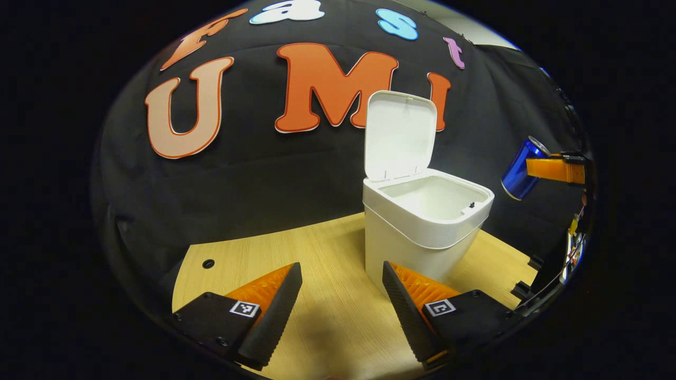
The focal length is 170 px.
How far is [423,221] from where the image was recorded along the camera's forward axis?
0.564 ft

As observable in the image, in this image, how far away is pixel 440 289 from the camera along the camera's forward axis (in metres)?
0.083

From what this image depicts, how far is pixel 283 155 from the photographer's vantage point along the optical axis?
1.374ft

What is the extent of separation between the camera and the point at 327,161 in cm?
48.2

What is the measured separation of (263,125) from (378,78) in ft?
1.186

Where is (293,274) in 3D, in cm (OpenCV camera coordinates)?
(-3.8, 7.8, 12.5)

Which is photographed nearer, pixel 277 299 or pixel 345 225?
pixel 277 299

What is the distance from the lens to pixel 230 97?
0.273 m

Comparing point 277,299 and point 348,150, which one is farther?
point 348,150

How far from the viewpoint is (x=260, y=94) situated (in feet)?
1.008

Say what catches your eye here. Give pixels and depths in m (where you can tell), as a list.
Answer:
- white desktop bin (422, 221): 0.173 m
- wooden table (317, 253): 0.465 m
- blue pop can (522, 169)

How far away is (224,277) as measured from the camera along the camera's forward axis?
346 millimetres

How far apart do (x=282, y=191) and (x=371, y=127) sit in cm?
31.9

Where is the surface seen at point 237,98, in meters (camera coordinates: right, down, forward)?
(-0.235, -0.252, 0.285)

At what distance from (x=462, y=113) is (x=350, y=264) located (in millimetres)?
861

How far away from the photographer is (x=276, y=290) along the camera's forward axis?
93 mm

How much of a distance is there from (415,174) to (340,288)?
0.355 m

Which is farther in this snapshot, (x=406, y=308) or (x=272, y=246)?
(x=272, y=246)
